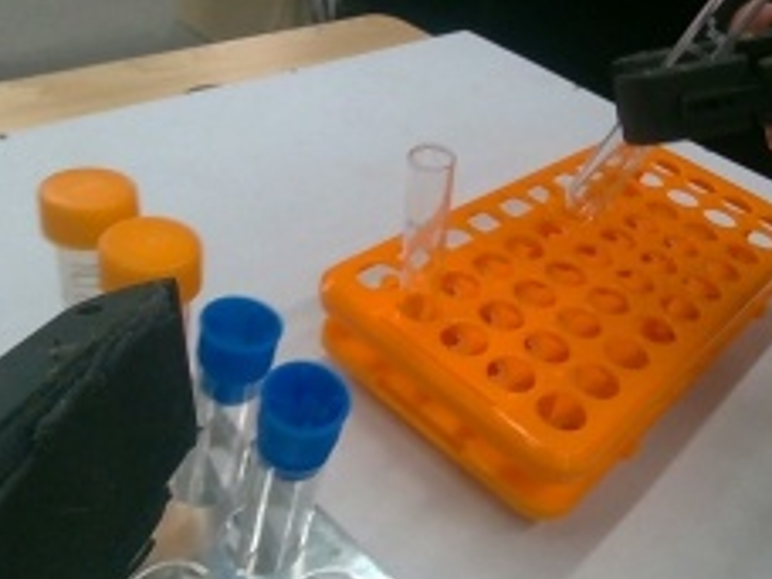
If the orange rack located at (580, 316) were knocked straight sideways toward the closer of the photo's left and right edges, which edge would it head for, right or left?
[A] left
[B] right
[B]
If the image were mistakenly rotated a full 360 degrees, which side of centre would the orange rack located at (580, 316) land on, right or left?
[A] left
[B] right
[B]
